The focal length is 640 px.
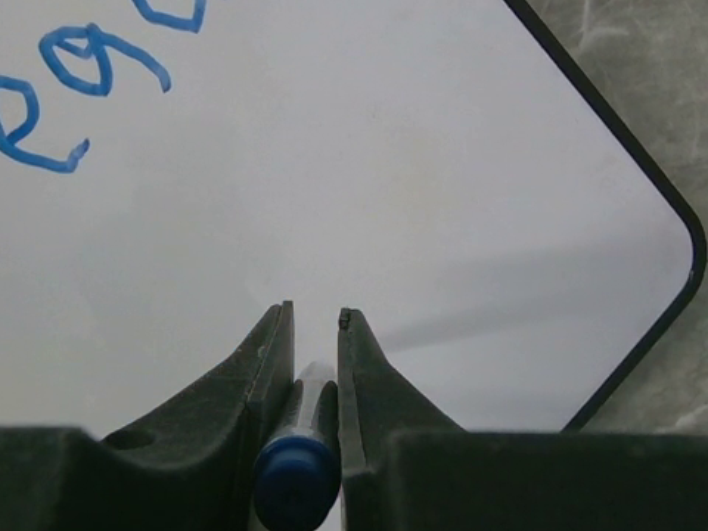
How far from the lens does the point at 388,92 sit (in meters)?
0.206

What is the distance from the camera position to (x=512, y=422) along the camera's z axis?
237 millimetres

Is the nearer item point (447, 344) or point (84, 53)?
point (84, 53)

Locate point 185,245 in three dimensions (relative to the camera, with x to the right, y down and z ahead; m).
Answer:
(-0.052, -0.006, 0.197)

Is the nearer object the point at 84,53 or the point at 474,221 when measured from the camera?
the point at 84,53

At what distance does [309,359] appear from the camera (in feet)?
0.697

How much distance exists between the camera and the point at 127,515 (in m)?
0.045

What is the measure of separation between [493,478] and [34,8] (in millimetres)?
193

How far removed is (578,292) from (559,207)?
33mm

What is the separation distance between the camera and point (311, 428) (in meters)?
0.087

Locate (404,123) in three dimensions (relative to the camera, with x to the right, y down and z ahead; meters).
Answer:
(0.016, -0.047, 0.208)

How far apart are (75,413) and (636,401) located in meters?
0.212

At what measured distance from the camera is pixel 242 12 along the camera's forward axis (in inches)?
7.51

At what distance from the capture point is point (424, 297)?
0.219 metres

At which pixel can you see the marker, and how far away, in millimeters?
[297,480], 80 millimeters

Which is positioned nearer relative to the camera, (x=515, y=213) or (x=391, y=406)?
(x=391, y=406)

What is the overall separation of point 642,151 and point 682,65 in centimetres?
10.7

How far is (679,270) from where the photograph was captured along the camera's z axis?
24.5 cm
